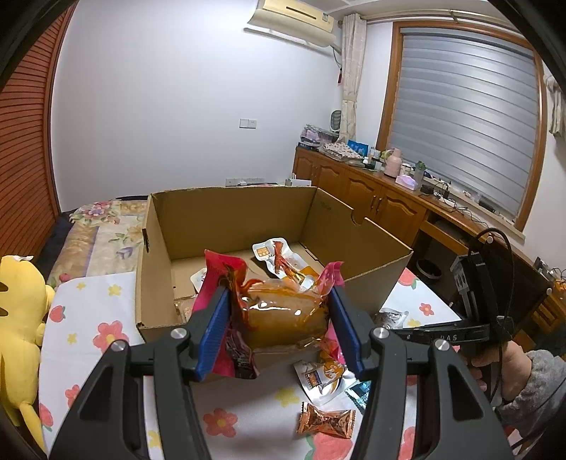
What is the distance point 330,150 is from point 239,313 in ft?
6.183

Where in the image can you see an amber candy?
(325, 419)

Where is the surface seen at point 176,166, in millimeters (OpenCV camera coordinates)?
(-926, -612, 1711)

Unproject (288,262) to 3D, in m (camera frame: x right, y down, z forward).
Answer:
(0.013, 0.044, 0.364)

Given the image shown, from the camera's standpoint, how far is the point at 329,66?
1783mm

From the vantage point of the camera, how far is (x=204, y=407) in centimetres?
15.5

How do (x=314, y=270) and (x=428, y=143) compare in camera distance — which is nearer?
(x=314, y=270)

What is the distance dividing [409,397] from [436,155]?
177.0 centimetres

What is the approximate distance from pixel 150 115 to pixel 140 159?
1.270 feet

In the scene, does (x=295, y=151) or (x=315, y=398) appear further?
(x=295, y=151)

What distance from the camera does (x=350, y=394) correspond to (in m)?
0.187

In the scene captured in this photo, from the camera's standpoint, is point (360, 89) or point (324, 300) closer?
point (324, 300)

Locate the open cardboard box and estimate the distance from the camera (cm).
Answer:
[230,212], 34.4 cm

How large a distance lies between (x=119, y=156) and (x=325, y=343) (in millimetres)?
2010

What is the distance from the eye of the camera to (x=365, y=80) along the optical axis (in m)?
1.623

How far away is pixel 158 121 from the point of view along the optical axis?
141.1cm

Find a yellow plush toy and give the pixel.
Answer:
(18, 318)

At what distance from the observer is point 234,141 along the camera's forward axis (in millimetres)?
1854

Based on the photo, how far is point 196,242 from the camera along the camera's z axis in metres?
0.341

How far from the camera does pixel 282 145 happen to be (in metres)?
2.110
